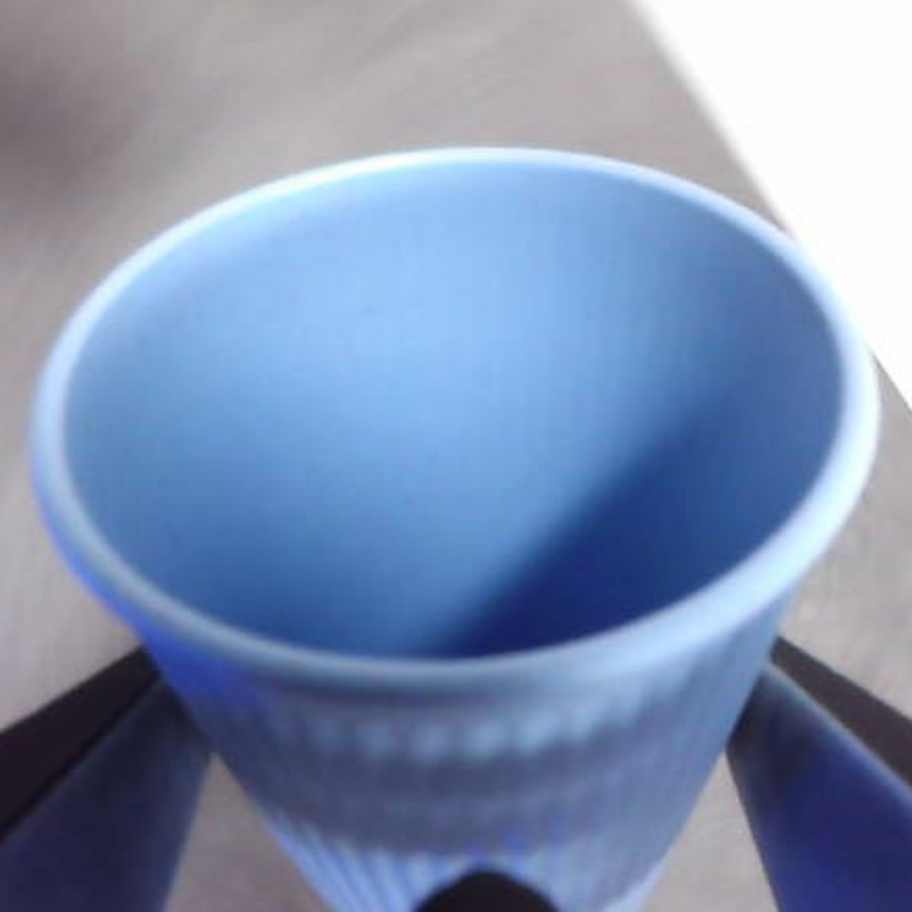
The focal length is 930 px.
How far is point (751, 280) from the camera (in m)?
0.096
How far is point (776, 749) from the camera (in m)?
0.107
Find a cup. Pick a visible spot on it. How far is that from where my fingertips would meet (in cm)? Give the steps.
Where the fingertips would meet: at (470, 632), depth ≈ 13.4 cm
Cup: at (456, 515), depth ≈ 13.9 cm
Ahead = object depth − fingertip depth = 13.9 − 13.4 = 0.5 cm
Right of the fingertips ≈ -0.2 cm
Down from the fingertips ≈ -1.6 cm
Straight-line distance = √(ahead² + right² + down²) = √(0.5² + (-0.2)² + (-1.6)²) = 1.7 cm
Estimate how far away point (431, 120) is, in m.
0.449
